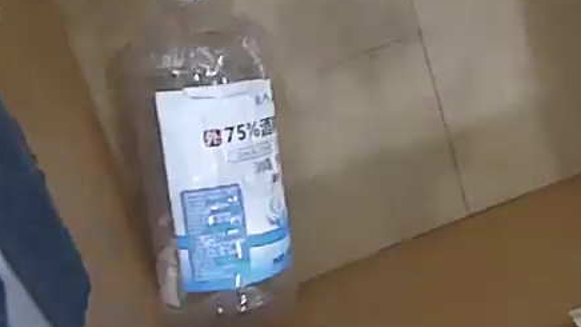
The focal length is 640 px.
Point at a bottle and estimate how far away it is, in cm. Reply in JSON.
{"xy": [201, 91], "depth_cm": 28.1}
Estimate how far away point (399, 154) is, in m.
0.362
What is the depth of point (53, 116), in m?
0.252
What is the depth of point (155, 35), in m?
0.296
